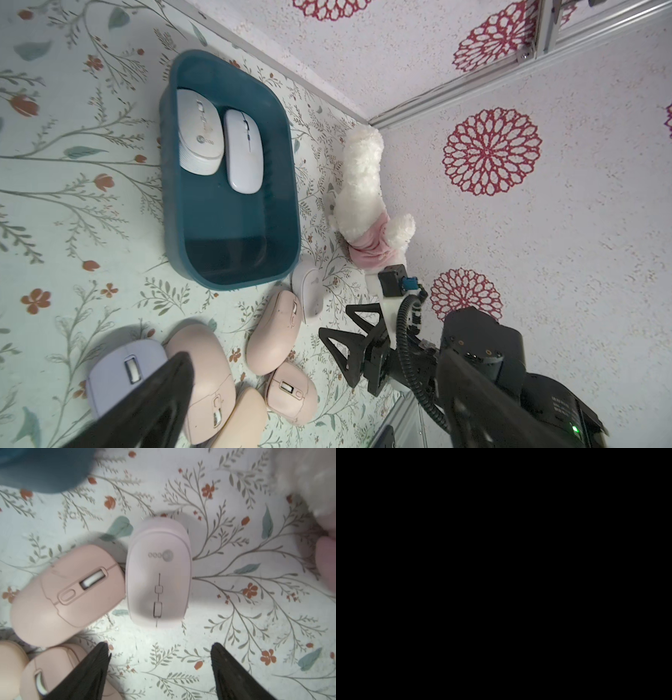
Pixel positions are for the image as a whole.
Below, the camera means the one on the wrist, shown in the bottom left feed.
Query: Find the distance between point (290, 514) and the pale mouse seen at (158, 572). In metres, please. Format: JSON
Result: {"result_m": 0.152}
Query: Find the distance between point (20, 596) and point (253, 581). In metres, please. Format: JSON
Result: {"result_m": 0.215}
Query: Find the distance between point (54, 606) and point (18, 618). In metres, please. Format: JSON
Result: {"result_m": 0.034}
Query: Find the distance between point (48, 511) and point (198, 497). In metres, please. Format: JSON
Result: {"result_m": 0.148}
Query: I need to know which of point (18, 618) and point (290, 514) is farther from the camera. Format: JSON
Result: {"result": "point (290, 514)"}
